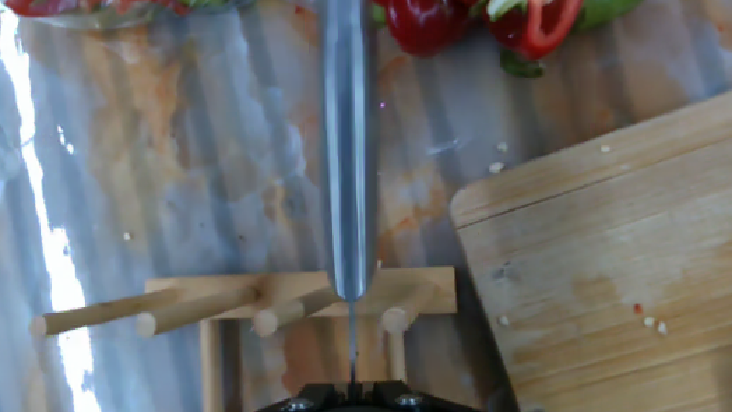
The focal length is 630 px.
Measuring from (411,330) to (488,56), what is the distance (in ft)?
0.448

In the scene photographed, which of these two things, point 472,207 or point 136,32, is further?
point 136,32

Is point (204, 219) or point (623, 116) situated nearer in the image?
point (623, 116)

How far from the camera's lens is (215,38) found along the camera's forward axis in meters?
0.336

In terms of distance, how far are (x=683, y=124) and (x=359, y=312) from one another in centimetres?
16.1

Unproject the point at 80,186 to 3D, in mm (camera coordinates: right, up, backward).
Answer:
(-159, 11, -351)

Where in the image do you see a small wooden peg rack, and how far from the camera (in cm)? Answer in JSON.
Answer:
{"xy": [229, 309], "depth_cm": 30.2}

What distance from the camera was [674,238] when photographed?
0.266 metres

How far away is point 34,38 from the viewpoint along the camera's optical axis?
36.2 cm

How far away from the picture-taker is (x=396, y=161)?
1.021ft

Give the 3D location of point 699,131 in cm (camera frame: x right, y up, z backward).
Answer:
(13.9, 3.1, -26.6)

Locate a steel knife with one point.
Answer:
[347, 133]

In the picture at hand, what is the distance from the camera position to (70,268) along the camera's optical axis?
0.350m

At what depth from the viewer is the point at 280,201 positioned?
1.064 ft

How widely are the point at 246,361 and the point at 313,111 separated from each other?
133 millimetres

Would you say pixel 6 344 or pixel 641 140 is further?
pixel 6 344

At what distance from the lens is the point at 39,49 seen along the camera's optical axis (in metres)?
0.361

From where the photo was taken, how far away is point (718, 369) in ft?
0.854

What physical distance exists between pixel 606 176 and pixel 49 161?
29.4 centimetres
